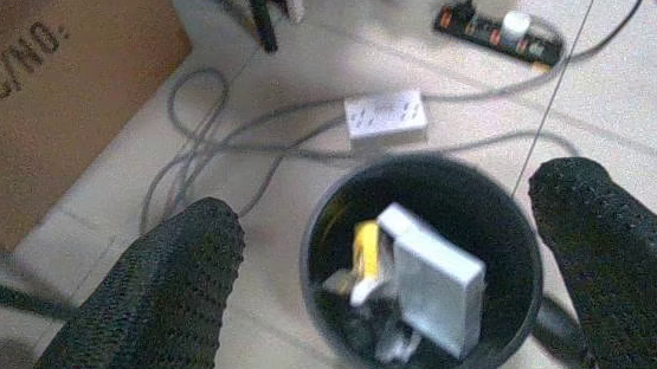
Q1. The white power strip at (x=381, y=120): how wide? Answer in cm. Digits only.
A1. 8.8

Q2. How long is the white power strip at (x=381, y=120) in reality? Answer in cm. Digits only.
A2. 13.0

